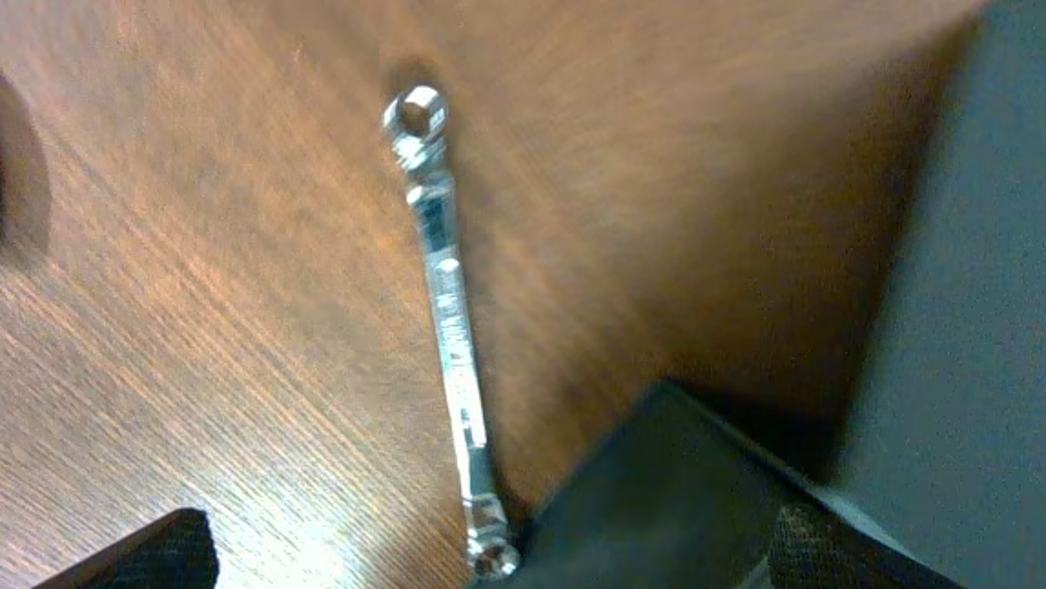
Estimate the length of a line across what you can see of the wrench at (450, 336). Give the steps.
True size ≈ 16.9 cm
Edge pixels: (411, 91), (489, 579)
Apparent size = √((489 − 411)² + (579 − 91)²) = 494 px
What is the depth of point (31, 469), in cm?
17.6
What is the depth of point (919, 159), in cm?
21.5
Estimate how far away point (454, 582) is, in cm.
22.5
